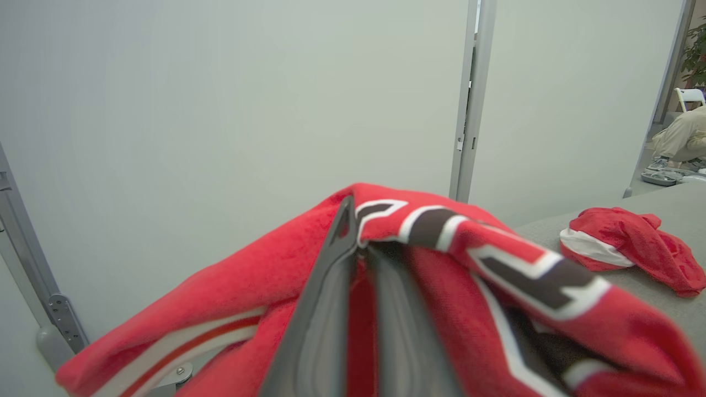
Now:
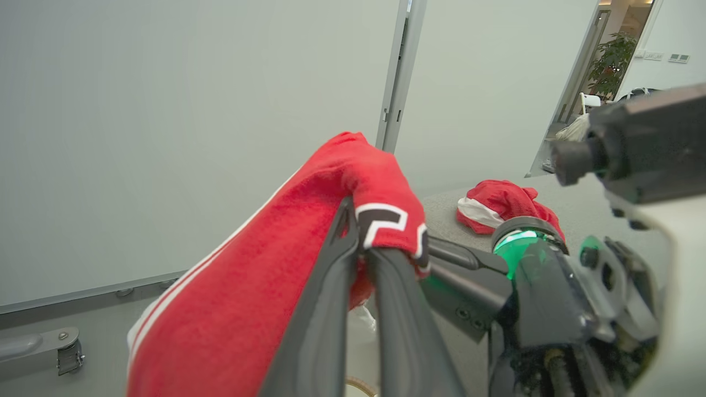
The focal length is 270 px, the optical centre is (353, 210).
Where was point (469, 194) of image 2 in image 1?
[572, 225]
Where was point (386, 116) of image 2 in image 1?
[461, 145]
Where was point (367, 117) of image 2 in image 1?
[441, 145]
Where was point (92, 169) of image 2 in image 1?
[203, 219]
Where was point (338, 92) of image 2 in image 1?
[411, 129]
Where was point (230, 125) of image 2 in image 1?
[314, 171]
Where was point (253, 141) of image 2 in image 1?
[334, 183]
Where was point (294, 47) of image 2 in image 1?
[369, 93]
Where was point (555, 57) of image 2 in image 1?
[646, 57]
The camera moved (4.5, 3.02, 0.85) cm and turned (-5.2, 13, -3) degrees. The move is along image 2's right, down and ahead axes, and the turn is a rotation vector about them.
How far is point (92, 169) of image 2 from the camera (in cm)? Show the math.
Match in image 1: (203, 219)
Lens distortion: too large to triangulate
Depth ≈ 53.2 cm
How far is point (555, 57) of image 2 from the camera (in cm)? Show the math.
Match in image 1: (646, 57)
Lens distortion: too large to triangulate
Depth ≈ 103.9 cm
